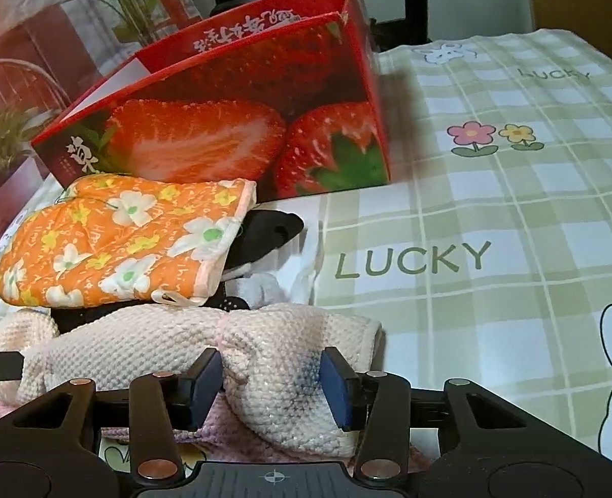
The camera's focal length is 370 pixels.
Question: As seen in the photo, which lies farther from the camera: the open red strawberry box at 237,137 or the point at 478,389?
Answer: the open red strawberry box at 237,137

Question: How far does the point at 188,312 lie from the point of view of this shot? [inches]
Answer: approximately 6.8 inches

Question: What's farther from the viewpoint: the worktop at 542,198 or the point at 239,446?
Answer: the worktop at 542,198

